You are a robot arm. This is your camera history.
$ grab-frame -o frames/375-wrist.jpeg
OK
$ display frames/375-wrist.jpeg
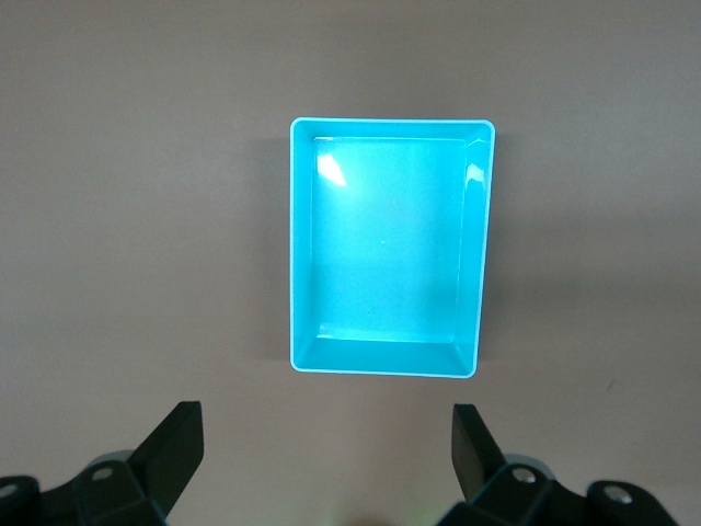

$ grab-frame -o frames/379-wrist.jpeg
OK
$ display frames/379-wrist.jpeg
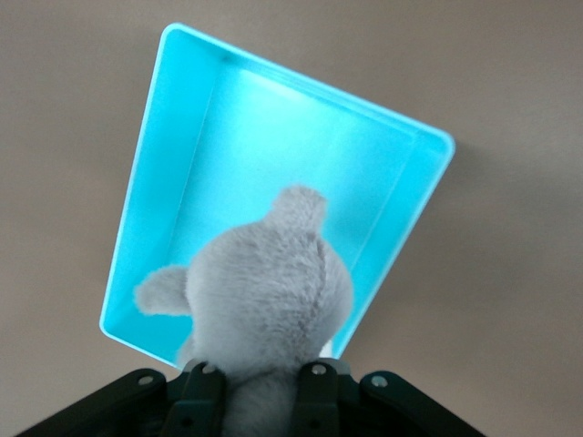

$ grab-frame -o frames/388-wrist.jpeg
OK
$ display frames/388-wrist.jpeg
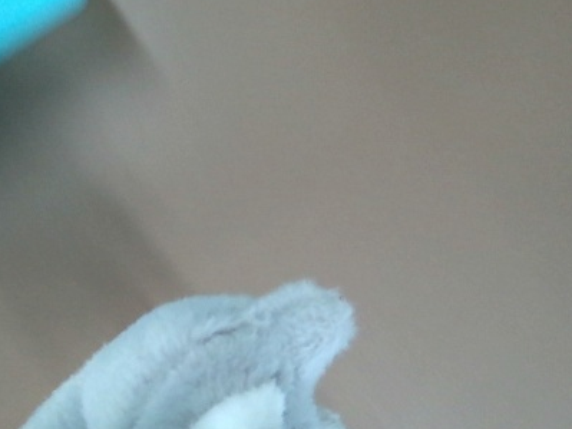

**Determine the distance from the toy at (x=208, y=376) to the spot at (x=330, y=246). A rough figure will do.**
224 mm.

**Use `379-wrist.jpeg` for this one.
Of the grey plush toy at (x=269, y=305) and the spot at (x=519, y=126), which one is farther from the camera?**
The spot at (x=519, y=126).

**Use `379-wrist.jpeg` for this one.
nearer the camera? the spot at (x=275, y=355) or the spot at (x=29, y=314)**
The spot at (x=275, y=355).

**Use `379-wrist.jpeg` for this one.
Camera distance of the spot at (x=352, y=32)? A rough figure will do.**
337 mm.

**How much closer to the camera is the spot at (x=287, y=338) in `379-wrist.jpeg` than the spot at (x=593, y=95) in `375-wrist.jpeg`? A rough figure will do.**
457 mm.

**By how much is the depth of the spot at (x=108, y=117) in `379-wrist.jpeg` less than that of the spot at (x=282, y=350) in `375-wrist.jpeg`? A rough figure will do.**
256 mm.

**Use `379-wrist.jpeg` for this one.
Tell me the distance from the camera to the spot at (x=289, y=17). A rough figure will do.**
342 mm.

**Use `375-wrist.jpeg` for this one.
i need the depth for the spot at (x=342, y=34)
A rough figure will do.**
577 mm.

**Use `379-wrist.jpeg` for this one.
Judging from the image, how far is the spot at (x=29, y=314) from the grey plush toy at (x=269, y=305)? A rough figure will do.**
580 mm.

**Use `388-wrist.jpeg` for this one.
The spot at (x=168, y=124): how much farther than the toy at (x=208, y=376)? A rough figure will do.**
209 mm.

